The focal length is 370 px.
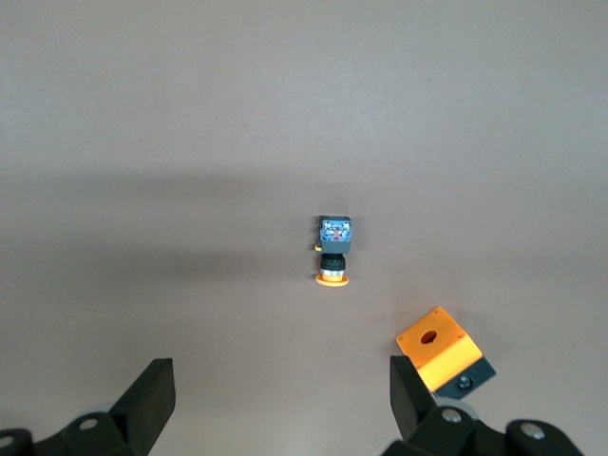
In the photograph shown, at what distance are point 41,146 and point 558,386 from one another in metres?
0.706

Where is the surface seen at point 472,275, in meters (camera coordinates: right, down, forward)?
(0.205, 0.056, 0.452)

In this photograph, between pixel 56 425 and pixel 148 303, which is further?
pixel 56 425

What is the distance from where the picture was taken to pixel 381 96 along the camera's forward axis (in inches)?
15.61

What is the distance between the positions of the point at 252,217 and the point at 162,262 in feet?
0.387

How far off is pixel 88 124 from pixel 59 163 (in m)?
0.055

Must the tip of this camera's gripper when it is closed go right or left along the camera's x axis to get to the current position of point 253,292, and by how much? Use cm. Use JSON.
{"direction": "left", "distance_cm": 5.3}

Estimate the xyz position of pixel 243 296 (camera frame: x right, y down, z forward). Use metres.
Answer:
(-0.075, 0.081, 0.443)

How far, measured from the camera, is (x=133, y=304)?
1.432 ft

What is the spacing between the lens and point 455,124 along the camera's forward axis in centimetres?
40.8

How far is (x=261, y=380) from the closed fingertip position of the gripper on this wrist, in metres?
0.339

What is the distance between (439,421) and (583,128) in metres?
0.454

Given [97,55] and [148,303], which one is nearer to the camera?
[97,55]

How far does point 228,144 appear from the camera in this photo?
400 millimetres

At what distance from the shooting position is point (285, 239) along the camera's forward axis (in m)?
0.429

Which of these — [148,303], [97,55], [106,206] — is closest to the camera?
[97,55]

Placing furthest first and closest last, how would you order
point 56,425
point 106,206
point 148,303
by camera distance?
point 56,425 → point 148,303 → point 106,206

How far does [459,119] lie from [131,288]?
1.389 ft

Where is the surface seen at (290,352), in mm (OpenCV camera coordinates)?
(-20, 156, 464)

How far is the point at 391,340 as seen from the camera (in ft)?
1.534

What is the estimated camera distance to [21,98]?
1.237 ft

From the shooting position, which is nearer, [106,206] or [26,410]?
[106,206]

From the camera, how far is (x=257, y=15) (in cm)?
37.1

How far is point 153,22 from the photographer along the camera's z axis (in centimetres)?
36.7

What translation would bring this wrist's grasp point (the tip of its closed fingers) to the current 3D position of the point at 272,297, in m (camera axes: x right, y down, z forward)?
(-0.030, 0.023, 0.281)

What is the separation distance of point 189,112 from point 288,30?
5.25 inches

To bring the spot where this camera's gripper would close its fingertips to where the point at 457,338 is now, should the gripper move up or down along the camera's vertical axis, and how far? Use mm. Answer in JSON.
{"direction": "down", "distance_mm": 58}
